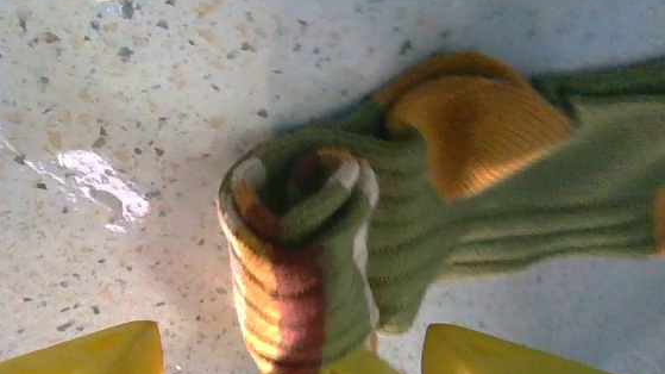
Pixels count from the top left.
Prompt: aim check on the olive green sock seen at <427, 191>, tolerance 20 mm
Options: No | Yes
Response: No

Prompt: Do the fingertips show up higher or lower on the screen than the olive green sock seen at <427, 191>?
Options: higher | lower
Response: lower

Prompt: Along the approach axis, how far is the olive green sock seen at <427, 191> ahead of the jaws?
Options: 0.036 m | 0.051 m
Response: 0.051 m

